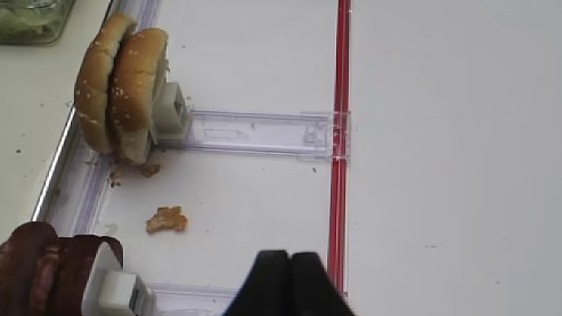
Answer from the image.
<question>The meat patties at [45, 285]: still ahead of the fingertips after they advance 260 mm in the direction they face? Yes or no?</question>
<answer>No</answer>
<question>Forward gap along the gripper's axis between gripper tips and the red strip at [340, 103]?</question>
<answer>28.1 cm</answer>
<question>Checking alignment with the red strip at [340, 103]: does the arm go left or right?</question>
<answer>Right</answer>
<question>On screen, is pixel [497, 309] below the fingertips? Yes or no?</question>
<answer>Yes</answer>
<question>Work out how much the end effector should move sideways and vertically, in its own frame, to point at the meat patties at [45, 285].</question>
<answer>11.5 cm left, 9.3 cm down</answer>
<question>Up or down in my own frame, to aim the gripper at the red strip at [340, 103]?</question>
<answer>Down</answer>
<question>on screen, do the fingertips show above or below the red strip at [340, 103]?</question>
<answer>Below</answer>
